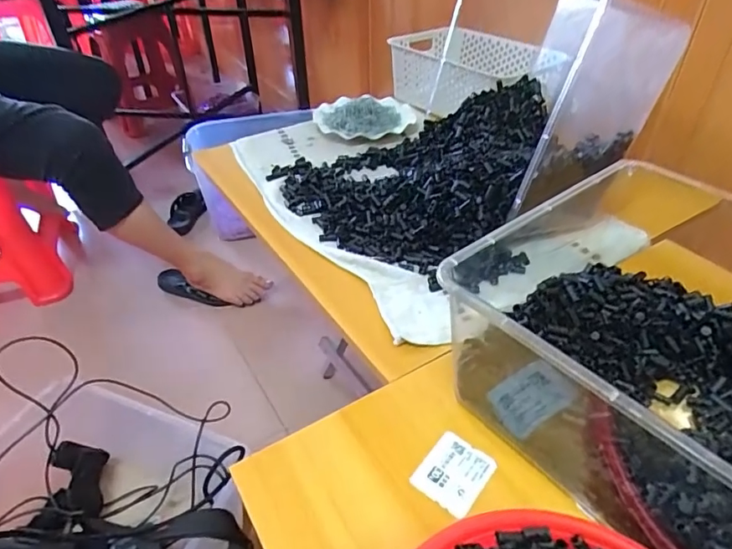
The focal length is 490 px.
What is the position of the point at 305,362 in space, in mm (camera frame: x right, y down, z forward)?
(-138, 201, 1116)

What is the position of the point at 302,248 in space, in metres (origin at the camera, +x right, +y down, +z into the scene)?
(-0.082, -0.034, 0.639)

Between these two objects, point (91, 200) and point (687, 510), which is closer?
point (687, 510)

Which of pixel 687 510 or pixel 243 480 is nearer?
pixel 687 510

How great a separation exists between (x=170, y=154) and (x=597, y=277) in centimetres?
165.0

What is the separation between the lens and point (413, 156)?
0.781 meters

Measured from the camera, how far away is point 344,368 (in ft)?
3.470

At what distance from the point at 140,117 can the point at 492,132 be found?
66.46 inches

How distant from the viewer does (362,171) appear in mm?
786

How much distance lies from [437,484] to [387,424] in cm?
6.6

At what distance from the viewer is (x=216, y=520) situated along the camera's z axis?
51.4 centimetres

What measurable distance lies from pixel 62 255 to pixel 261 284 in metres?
0.609

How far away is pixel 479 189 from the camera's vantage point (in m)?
0.609

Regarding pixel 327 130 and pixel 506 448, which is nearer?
pixel 506 448

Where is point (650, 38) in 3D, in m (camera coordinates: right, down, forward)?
(0.313, -0.261, 0.542)

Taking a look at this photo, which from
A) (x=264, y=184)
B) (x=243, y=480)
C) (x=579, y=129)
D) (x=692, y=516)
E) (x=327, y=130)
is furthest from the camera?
(x=327, y=130)

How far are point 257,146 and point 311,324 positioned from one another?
42.3cm

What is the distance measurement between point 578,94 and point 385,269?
35.4 cm

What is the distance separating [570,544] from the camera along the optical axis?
0.338 m

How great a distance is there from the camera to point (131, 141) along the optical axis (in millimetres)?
2080

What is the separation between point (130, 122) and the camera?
80.45 inches

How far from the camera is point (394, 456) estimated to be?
412 millimetres

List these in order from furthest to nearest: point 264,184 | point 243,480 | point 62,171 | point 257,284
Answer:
point 257,284
point 62,171
point 264,184
point 243,480
